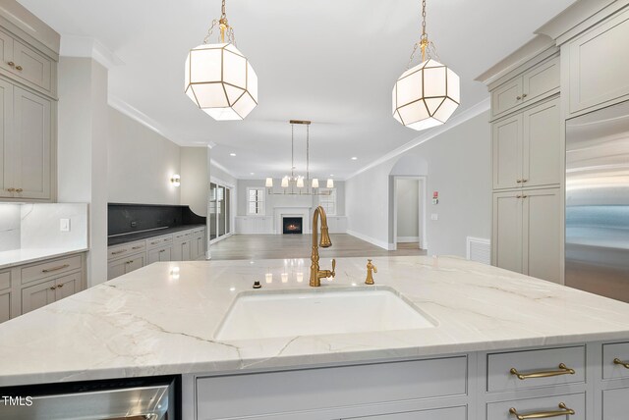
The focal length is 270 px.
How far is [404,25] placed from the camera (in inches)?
87.2

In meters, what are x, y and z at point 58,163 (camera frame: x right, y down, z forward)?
(-2.41, -0.44, 2.52)

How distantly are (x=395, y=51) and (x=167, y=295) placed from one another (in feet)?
9.11

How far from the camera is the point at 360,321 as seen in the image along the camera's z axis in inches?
48.8

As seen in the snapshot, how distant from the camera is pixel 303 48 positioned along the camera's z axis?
2547 millimetres

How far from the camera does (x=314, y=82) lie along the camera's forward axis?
323 centimetres

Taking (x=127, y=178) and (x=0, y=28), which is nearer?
(x=0, y=28)

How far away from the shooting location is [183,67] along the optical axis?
292 centimetres

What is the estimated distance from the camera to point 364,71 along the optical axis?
2.96m

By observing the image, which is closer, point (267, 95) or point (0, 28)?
point (0, 28)

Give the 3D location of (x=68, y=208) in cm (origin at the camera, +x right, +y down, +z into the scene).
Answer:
(-229, -1, 249)

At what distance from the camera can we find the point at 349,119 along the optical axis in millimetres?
4531

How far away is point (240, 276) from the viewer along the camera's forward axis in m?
1.47

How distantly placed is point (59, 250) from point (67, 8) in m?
1.98

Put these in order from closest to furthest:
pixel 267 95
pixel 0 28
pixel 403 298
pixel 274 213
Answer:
pixel 403 298 → pixel 0 28 → pixel 267 95 → pixel 274 213

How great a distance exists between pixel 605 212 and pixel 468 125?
2.88 meters

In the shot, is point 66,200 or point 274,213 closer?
point 66,200

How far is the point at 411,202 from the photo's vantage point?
9.55 meters

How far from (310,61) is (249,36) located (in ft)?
2.17

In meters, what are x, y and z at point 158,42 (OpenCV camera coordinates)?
(-1.45, -1.55, 2.49)

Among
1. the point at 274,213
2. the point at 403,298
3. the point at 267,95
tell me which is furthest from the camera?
the point at 274,213

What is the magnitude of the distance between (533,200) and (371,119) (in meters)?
2.72

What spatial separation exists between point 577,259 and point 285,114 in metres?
3.84
